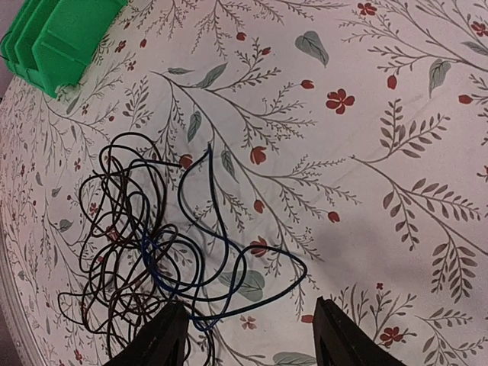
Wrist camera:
> Along the gripper's pointing direction, would the green three-compartment bin at pixel <53, 37> lie beyond a 100 millimetres advance? True or false?
True.
> Relative to my fingertips, how far to the side is the green three-compartment bin at pixel <53, 37> in mm? Roughly is fine. Write numbers in words.
Left by two hundred nine millimetres.
> on the wrist cam picture how far up or down is the green three-compartment bin at pixel <53, 37> from where the fingers aim
(Unit: mm) Roughly is fine. Write numbers in words.
Up by one hundred forty-four millimetres.
